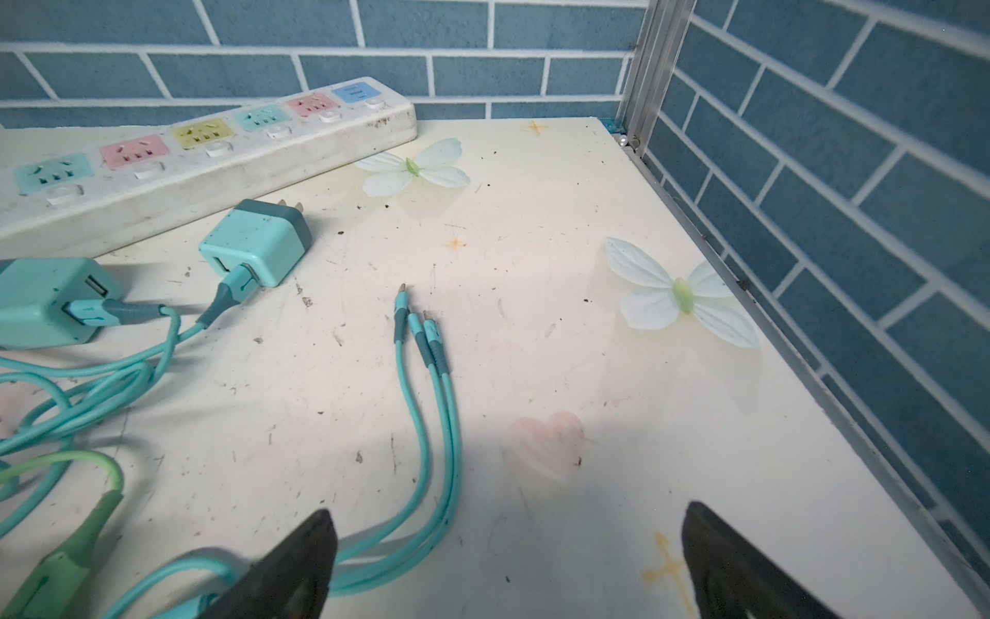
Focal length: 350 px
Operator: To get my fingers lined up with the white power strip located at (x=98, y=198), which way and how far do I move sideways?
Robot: 0.243 m left
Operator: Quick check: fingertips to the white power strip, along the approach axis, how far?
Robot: 0.162 m
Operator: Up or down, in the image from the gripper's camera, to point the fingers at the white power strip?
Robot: up
